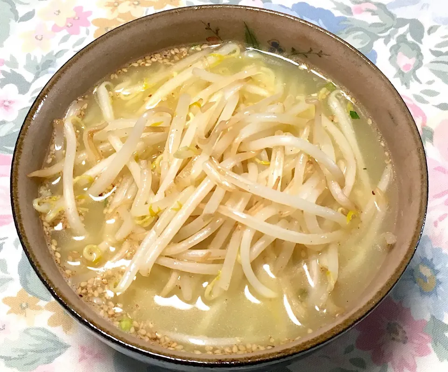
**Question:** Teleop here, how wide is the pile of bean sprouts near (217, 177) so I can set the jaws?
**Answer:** About 15.5 centimetres across.

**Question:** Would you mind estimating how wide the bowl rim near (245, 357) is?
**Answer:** About 15.4 centimetres across.

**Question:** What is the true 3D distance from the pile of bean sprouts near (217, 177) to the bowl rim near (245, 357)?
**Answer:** Straight line: 7.5 centimetres.

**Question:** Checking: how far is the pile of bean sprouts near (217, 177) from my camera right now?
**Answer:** I'd say 27.1 centimetres.

